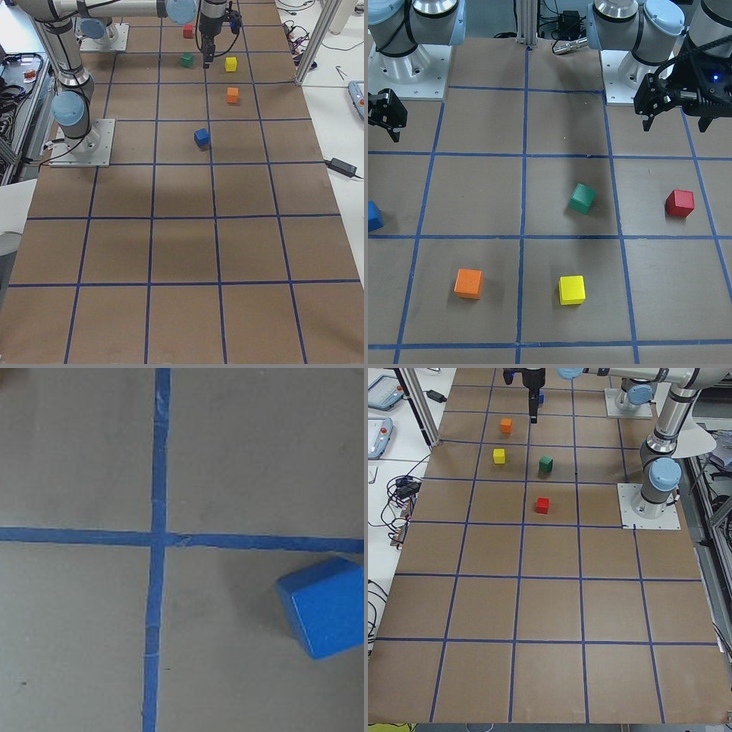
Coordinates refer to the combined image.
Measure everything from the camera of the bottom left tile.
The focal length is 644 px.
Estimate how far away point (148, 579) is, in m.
0.455
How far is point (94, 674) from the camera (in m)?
0.471
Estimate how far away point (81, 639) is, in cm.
46.5
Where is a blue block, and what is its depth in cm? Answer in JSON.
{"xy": [328, 607], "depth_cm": 40.9}
